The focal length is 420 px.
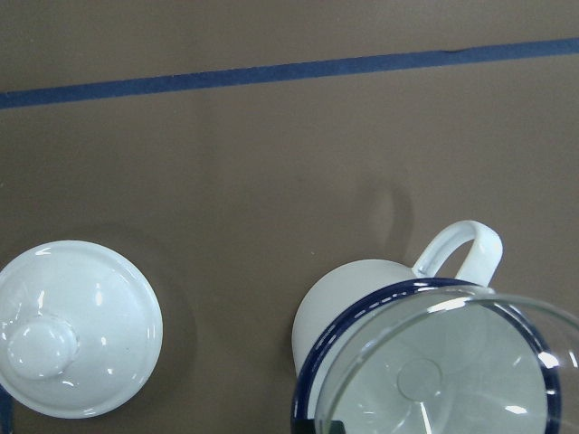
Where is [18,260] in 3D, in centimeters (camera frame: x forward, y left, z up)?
(24.2, 15.7, -2.4)

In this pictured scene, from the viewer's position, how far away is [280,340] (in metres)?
0.263

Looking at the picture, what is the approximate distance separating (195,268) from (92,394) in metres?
0.092

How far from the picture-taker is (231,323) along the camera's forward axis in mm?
262

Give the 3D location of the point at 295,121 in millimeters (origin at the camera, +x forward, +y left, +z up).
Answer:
(257, -3, 60)

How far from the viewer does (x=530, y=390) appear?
180mm

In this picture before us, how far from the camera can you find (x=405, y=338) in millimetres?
170

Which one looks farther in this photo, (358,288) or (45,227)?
(45,227)

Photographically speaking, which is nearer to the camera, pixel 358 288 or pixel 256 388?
pixel 358 288

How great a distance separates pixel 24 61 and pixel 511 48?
0.296m

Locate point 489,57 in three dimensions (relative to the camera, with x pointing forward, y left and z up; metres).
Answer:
(0.257, -0.122, 0.099)

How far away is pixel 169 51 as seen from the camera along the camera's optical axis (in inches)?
9.97

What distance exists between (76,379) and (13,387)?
42mm

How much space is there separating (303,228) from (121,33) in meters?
0.161

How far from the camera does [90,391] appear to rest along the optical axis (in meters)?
0.239

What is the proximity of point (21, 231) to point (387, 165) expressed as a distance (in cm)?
22.9

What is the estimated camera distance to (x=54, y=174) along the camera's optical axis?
256 mm

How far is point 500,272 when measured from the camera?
263mm

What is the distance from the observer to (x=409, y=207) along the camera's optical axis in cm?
26.0
